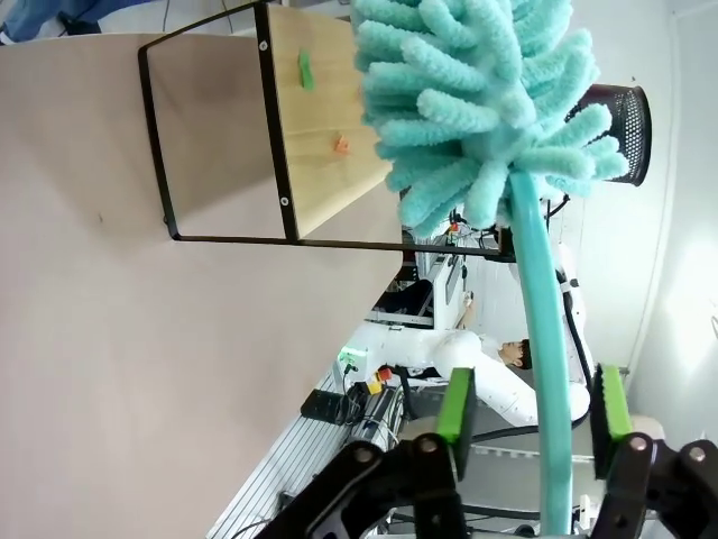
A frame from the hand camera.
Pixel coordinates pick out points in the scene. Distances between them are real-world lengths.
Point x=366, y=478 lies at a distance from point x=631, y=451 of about 2.8 in.
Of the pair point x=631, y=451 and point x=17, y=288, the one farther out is point x=17, y=288.
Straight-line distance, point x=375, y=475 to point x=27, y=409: 14.6 in.
